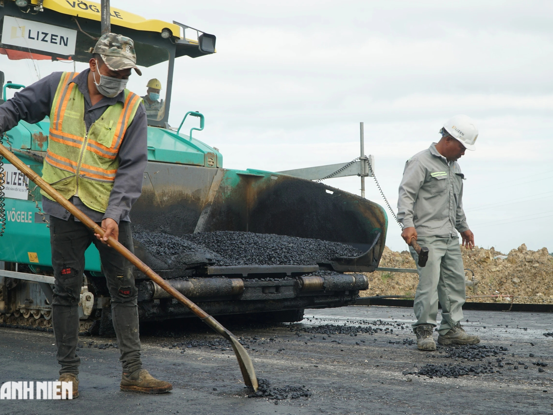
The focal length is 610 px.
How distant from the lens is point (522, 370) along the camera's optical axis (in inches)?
158

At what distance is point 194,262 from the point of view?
5.38 meters

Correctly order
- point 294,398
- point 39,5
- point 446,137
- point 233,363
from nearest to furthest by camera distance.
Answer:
point 294,398 < point 233,363 < point 446,137 < point 39,5

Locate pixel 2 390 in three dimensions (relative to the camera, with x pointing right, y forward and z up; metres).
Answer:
(-1.46, 3.27, -0.98)

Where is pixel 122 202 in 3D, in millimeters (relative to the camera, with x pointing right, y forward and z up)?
(-836, 3343, 30)

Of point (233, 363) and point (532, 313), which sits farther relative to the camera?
point (532, 313)

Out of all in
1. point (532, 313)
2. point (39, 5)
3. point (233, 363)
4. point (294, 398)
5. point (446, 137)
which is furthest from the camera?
point (532, 313)

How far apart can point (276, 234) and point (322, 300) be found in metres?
1.05

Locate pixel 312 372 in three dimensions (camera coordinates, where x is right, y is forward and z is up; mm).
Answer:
(224, 3848, -1035)

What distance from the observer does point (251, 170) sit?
7.18m

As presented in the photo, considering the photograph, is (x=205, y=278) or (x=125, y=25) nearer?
(x=205, y=278)

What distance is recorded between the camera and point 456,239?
536 cm

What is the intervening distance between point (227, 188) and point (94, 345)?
2581mm

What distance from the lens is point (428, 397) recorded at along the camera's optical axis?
3.17 m

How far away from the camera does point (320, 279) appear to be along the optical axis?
621 centimetres

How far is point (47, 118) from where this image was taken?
620 cm

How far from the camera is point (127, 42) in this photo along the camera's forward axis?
3394 mm

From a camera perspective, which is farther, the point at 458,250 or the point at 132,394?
the point at 458,250

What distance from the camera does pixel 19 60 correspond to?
6184 mm

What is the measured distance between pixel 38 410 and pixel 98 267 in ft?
6.96

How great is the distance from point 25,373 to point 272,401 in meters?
1.64

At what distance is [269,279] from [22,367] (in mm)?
2542

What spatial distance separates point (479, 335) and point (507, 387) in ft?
8.82
